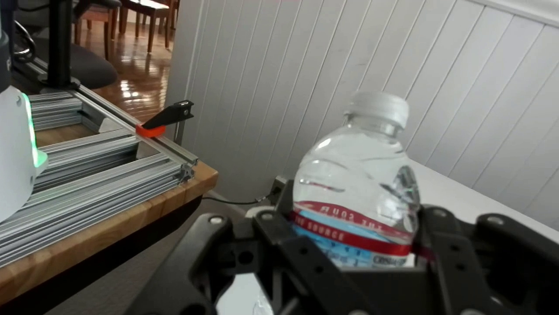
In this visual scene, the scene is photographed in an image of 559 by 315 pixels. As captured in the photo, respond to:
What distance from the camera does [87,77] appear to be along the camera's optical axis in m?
1.371

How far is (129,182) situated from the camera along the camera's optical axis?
373 mm

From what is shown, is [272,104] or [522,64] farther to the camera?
[272,104]

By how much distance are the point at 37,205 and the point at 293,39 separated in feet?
3.640

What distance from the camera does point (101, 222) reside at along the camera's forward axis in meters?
0.355

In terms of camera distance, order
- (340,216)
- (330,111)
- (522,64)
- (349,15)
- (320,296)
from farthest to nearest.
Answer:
(330,111), (349,15), (522,64), (340,216), (320,296)

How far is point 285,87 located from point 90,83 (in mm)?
851

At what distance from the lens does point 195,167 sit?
0.519 meters

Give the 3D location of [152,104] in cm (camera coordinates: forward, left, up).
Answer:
(229.9, 92.7, 39.5)

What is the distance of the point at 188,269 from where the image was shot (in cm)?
9.3

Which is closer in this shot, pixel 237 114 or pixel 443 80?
pixel 443 80

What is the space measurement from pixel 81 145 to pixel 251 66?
1.064 meters

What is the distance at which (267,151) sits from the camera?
4.857 feet

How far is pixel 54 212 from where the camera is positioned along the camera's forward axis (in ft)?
0.993

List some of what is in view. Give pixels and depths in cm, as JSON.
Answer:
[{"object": "bottle", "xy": [356, 174], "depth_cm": 13.1}, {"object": "black-and-orange clamp", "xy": [168, 115], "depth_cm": 49.9}]

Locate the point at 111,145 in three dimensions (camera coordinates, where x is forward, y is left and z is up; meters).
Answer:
(0.421, 0.224, 0.018)

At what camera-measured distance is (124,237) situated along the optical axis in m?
0.393

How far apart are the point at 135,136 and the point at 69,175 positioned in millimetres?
112
